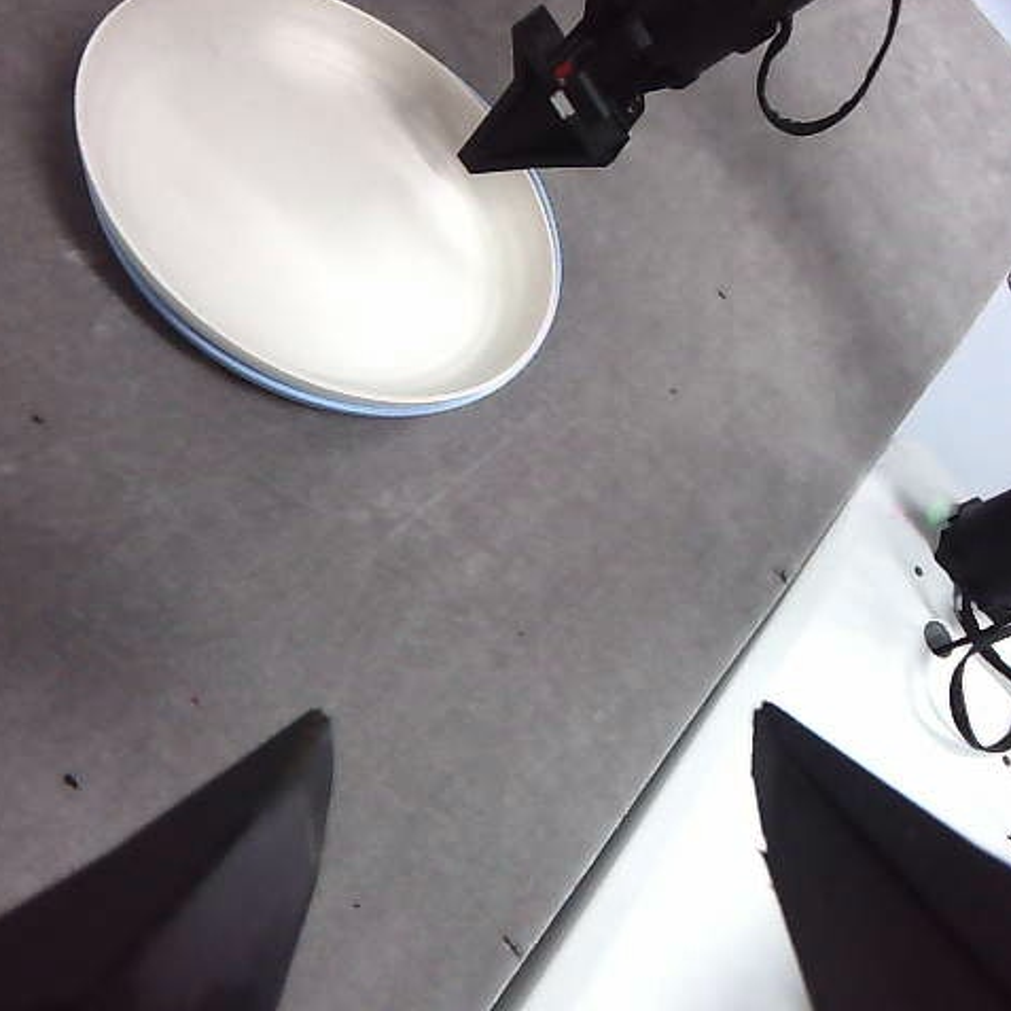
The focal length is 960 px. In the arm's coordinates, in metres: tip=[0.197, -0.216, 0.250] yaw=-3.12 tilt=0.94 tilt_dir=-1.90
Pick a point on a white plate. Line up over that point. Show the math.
White plate: pixel (287, 200)
Going straight down, the gripper lands at: (241, 913)
Error right in the picture ≈ -0.026 m (measured parallel to the ground, though from here the point appears right of the landing spot)
Error up in the picture ≈ 0.276 m
Picture right, in the arm's axes = (cos(yaw), sin(yaw)) = (cos(-3.12), sin(-3.12)) = (-1.000, -0.022)
Picture up, in the arm's axes = (-sin(yaw), cos(yaw)) = (0.022, -1.000)
Move = error right × picture right + error up × picture up = -0.026 × (-1.000, -0.022) + 0.276 × (0.022, -1.000) = (0.032, -0.275) m
Goal = tip + move = (0.197, -0.216) + (0.032, -0.275) = (0.229, -0.491) m
Length of the move = √(0.032² + (-0.275)²) = 0.277 m
Lined up already (within 0.02 m)? 0.277 ≥ 0.02, so no
